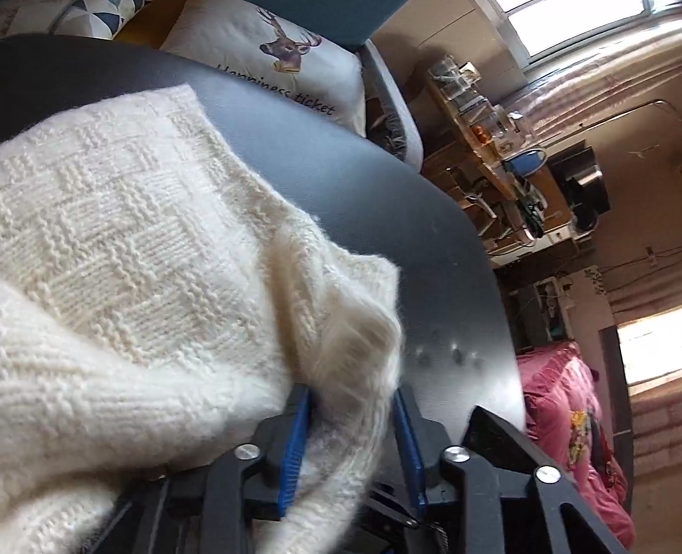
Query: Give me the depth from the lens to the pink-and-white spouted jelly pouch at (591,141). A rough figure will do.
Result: Not in the image.
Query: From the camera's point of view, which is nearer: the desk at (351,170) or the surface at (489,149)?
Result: The desk at (351,170).
